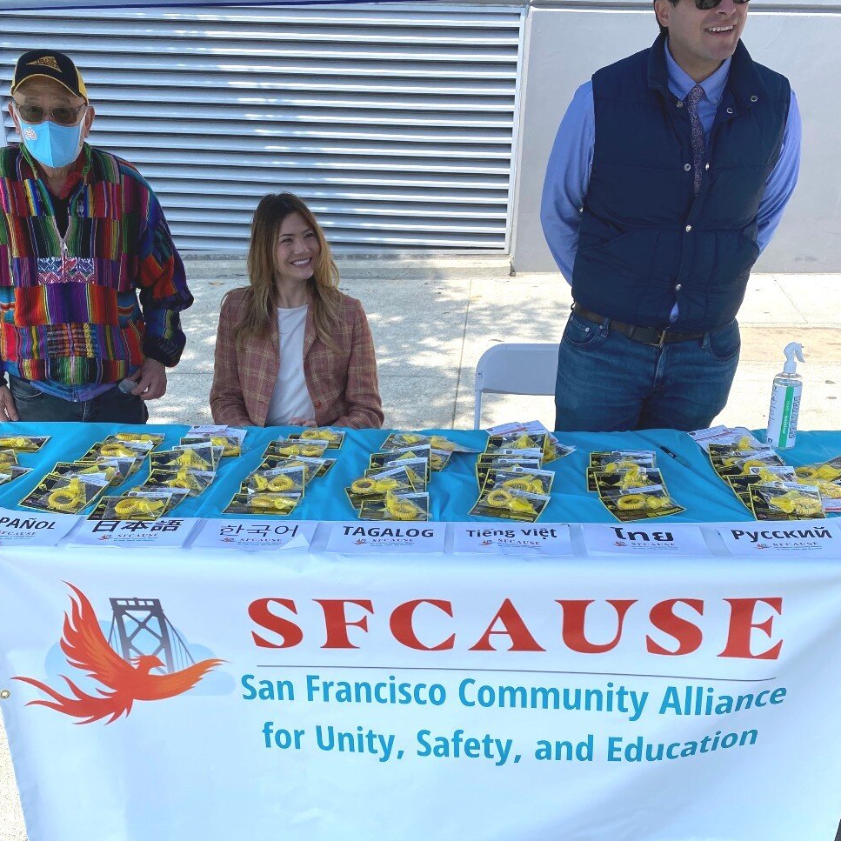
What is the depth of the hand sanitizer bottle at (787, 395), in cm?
234.6
